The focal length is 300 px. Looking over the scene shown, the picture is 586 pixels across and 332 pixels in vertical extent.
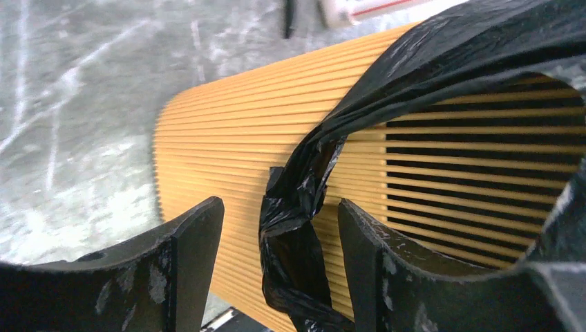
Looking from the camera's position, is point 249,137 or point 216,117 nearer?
point 249,137

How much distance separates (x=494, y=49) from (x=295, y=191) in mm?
96

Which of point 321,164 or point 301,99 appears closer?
point 321,164

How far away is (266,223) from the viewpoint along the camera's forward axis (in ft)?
0.486

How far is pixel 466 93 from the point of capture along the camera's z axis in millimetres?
102

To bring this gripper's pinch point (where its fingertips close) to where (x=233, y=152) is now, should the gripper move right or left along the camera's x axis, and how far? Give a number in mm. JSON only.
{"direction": "left", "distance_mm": 32}

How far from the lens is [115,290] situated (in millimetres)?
58

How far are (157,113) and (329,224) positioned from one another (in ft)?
0.648

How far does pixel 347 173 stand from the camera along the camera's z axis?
0.486 feet

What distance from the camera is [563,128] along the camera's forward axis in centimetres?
9.8

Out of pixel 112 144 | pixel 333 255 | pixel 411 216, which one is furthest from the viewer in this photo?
pixel 112 144

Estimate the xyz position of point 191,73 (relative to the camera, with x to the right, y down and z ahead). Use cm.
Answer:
(-9.8, -9.2, 29.1)

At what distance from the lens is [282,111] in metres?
0.169

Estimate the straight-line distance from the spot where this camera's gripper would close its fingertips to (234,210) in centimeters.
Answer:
5.6

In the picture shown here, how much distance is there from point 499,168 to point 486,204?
0.048ft

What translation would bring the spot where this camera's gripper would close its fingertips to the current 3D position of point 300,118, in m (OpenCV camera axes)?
(0.010, -0.044, 0.012)

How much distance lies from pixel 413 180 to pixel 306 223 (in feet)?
0.174

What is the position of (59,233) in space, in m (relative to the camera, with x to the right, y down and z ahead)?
(-0.174, 0.049, 0.221)

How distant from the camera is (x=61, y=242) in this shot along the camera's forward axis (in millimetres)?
222

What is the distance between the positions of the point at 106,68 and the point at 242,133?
5.40 inches

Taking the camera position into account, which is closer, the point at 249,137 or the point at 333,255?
the point at 333,255

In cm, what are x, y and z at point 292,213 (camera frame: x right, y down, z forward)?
(0.0, 2.2, 14.6)

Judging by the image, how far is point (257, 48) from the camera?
13.88 inches

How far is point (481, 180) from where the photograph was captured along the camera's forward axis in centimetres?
11.6

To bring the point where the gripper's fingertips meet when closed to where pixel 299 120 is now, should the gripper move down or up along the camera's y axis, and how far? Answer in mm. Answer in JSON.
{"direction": "up", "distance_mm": 43}

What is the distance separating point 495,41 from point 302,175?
3.52 inches

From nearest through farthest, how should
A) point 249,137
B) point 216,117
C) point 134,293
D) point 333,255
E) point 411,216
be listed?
point 134,293, point 411,216, point 333,255, point 249,137, point 216,117
